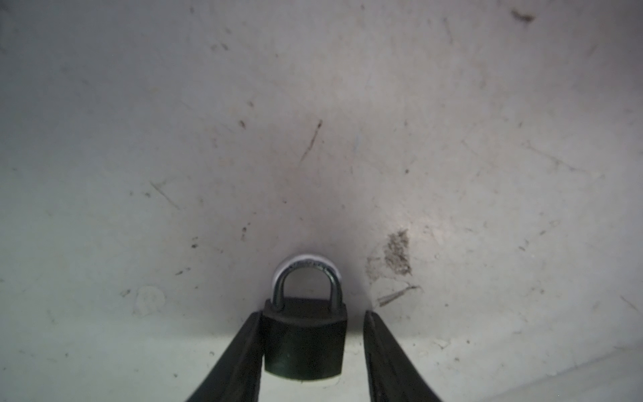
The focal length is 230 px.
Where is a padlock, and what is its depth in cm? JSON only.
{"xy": [304, 324], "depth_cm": 8.1}
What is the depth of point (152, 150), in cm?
7.5
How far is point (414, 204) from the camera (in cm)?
8.0
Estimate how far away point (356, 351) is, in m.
0.102
